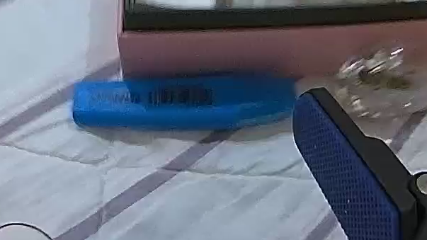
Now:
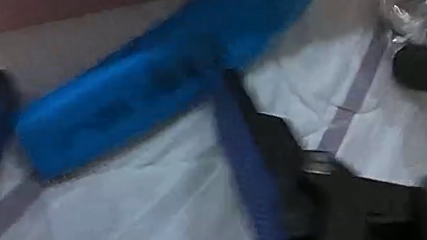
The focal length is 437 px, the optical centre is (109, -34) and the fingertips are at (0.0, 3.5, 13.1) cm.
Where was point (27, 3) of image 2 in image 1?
[191, 63]
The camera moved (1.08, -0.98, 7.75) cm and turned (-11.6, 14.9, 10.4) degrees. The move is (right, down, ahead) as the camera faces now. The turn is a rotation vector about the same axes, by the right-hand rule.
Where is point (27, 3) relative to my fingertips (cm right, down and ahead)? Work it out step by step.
Match in image 1: (191, 63)
Lens distortion: too large to triangulate
Depth by eye ≈ 11.7 cm
Right of the camera = (x − centre x) × depth / focal length = (27 − 109) × 11.7 / 437 = -2.2 cm
Down from the camera = (y − centre y) × depth / focal length = (3 − (-34)) × 11.7 / 437 = 1.0 cm
From the fingertips = (right, down, depth) − fingertips = (-2.2, 1.0, 11.7) − (0.0, 3.5, 13.1) = (-2.2, -2.5, -1.4) cm
Is that point where the fingertips would close? no
